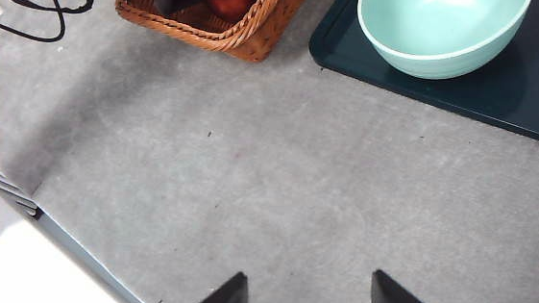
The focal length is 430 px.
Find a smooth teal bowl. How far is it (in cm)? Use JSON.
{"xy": [439, 13], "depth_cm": 36.6}
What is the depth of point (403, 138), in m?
0.34
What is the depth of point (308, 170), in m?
0.36
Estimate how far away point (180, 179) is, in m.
0.40
